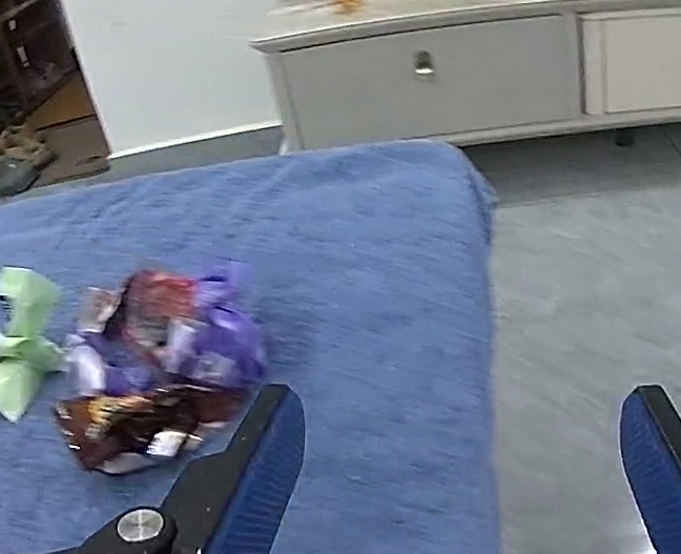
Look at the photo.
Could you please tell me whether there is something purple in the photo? Yes, there is a shiny purple wrapper in the photo.
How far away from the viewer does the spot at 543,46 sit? Maybe 114.2 centimeters.
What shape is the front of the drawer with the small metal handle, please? The drawer front is roughly rectangular.
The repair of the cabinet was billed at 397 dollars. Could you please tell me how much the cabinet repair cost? The cabinet repair cost 397 dollars.
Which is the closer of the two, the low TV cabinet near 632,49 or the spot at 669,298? The nearer one is the spot at 669,298.
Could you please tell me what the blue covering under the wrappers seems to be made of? Soft fabric
